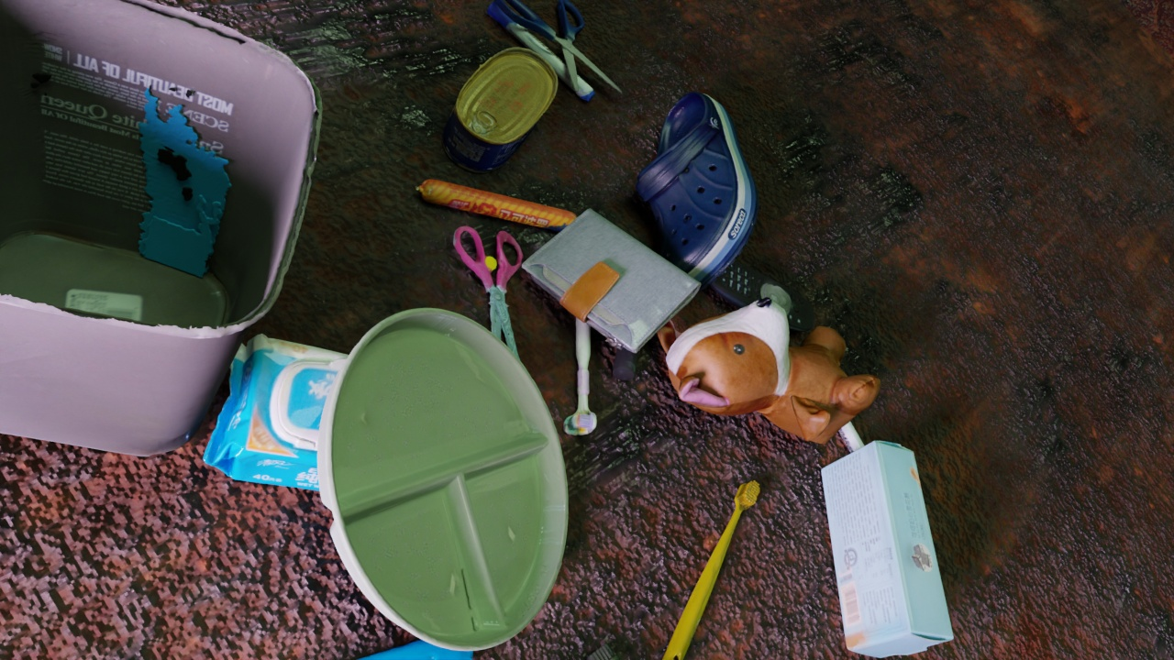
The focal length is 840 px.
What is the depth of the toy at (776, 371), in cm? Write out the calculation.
Edges: (659, 333), (877, 395)
Actual size across the view: about 20.4 cm
Apparent size = sqrt((877 - 659)^2 + (395 - 333)^2) = 227 px
Depth = focal length * actual size / apparent size = 840 * 20.4 / 227 = 75.5 cm
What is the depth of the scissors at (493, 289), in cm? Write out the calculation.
Edges: (460, 226), (517, 356)
Actual size across the view: about 12.4 cm
Apparent size = sqrt((517 - 460)^2 + (356 - 226)^2) = 142 px
Depth = focal length * actual size / apparent size = 840 * 12.4 / 142 = 73.4 cm
